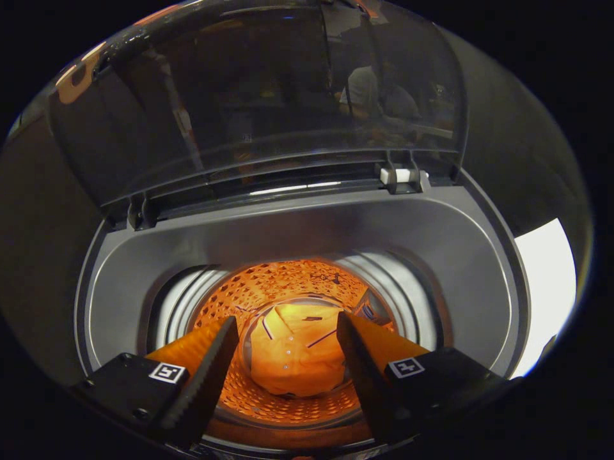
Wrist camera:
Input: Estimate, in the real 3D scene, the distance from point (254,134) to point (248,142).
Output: 0.010 metres
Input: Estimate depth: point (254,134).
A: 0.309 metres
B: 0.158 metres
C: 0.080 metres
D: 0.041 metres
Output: B
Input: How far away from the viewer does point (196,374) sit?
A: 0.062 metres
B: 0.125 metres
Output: A
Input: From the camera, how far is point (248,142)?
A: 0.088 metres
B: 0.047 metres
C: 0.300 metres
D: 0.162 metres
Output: D
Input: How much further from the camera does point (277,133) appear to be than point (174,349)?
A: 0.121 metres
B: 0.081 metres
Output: B
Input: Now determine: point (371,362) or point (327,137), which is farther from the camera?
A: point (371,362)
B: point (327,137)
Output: B
